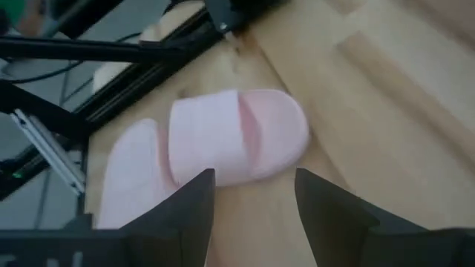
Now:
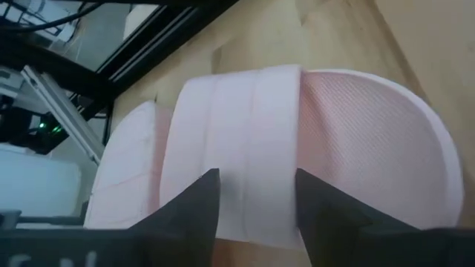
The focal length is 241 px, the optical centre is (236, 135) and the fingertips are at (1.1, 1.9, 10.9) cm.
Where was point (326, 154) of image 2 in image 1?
[256, 134]
